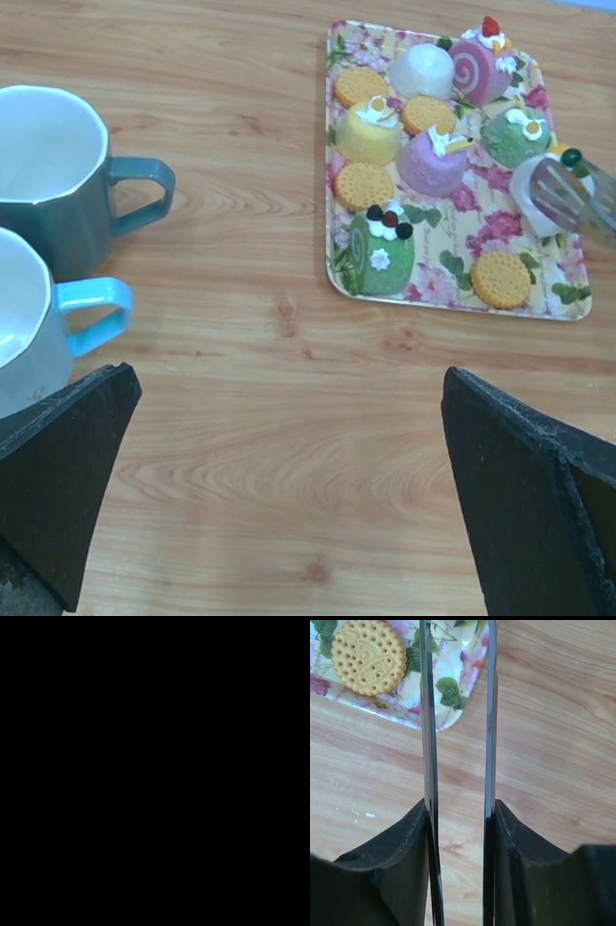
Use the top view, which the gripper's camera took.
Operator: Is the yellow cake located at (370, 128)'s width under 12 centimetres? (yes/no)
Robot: yes
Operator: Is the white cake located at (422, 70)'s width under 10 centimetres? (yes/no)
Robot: yes
